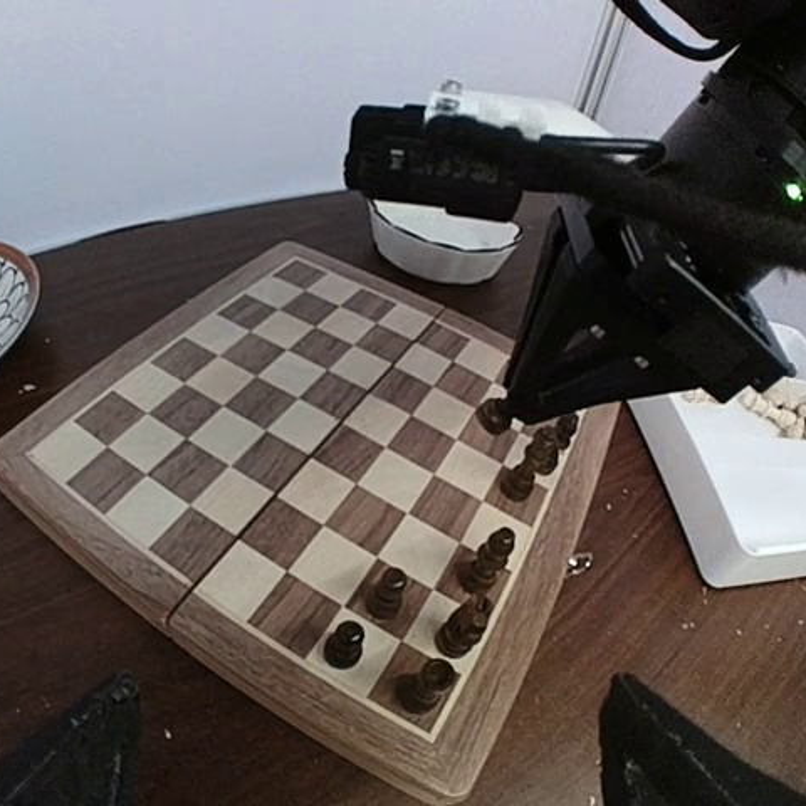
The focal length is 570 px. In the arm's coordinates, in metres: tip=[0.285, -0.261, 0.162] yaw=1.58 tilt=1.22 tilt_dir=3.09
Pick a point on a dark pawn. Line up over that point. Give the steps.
Dark pawn: pixel (422, 689)
Going straight down, the gripper lands at: (312, 801)
Offset right in the picture ≈ 0.036 m
Offset up in the picture ≈ 0.040 m
Picture right, in the arm's axes = (cos(yaw), sin(yaw)) = (cos(1.58), sin(1.58)) = (-0.009, 1.000)
Picture up, in the arm's axes = (-sin(yaw), cos(yaw)) = (-1.000, -0.009)
Move = offset right × picture right + offset up × picture up = 0.036 × (-0.009, 1.000) + 0.040 × (-1.000, -0.009) = (-0.040, 0.036) m
New position = tip + move = (0.285, -0.261) + (-0.040, 0.036) = (0.245, -0.225) m
Distance to move = √((-0.040)² + 0.036²) = 0.054 m
Lined up before the move (within 0.02 m)? 0.054 ≥ 0.02, so no
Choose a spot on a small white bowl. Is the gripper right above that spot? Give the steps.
Small white bowl: pixel (432, 244)
Going straight down, the gripper lands at: (312, 801)
Offset right in the picture ≈ 0.064 m
Offset up in the picture ≈ 0.380 m
Picture right, in the arm's axes = (cos(yaw), sin(yaw)) = (cos(1.58), sin(1.58)) = (-0.009, 1.000)
Picture up, in the arm's axes = (-sin(yaw), cos(yaw)) = (-1.000, -0.009)
Move = offset right × picture right + offset up × picture up = 0.064 × (-0.009, 1.000) + 0.380 × (-1.000, -0.009) = (-0.381, 0.061) m
New position = tip + move = (0.285, -0.261) + (-0.381, 0.061) = (-0.096, -0.200) m
Distance to move = √((-0.381)² + 0.061²) = 0.386 m
Lined up (within 0.02 m)? 0.386 ≥ 0.02, so no
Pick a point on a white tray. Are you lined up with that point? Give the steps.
White tray: pixel (773, 507)
Going straight down, the gripper lands at: (312, 801)
Offset right in the picture ≈ 0.333 m
Offset up in the picture ≈ 0.176 m
Picture right, in the arm's axes = (cos(yaw), sin(yaw)) = (cos(1.58), sin(1.58)) = (-0.009, 1.000)
Picture up, in the arm's axes = (-sin(yaw), cos(yaw)) = (-1.000, -0.009)
Move = offset right × picture right + offset up × picture up = 0.333 × (-0.009, 1.000) + 0.176 × (-1.000, -0.009) = (-0.179, 0.331) m
New position = tip + move = (0.285, -0.261) + (-0.179, 0.331) = (0.106, 0.070) m
Distance to move = √((-0.179)² + 0.331²) = 0.376 m
Lined up (within 0.02 m)? 0.376 ≥ 0.02, so no
